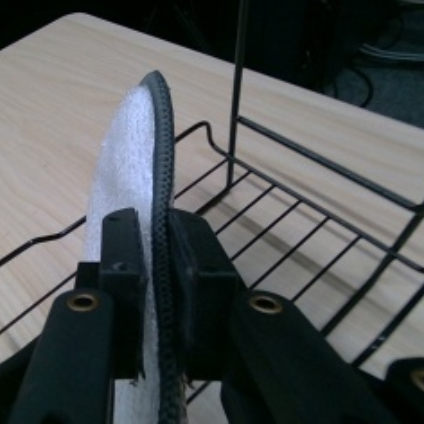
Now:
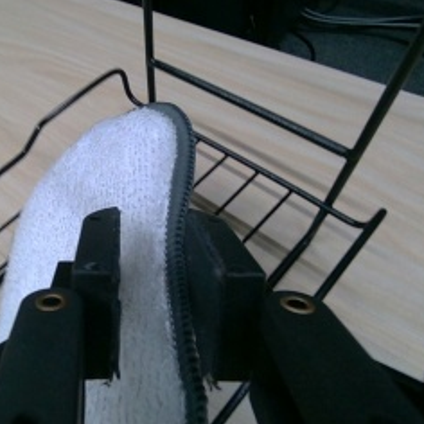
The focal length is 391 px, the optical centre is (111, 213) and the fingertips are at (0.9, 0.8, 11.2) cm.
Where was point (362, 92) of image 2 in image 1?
out of view
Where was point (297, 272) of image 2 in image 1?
[364, 310]
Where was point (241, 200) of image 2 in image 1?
[313, 242]
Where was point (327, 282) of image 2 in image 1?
[394, 322]
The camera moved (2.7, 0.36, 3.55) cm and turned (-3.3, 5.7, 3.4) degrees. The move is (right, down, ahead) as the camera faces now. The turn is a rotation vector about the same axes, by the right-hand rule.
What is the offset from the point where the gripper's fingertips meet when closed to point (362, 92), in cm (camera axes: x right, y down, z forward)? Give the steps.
In image 1: out of view, so can't triangulate
Depth ≈ 25.0 cm
Right of the camera ≈ 16.2 cm
Down from the camera ≈ -7.8 cm
Offset = (right, down, depth) − fingertips = (16.2, -7.8, 25.0) − (0.9, 0.8, 11.2) = (15.3, -8.6, 13.8) cm
Would closing now pinch that exact spot? no
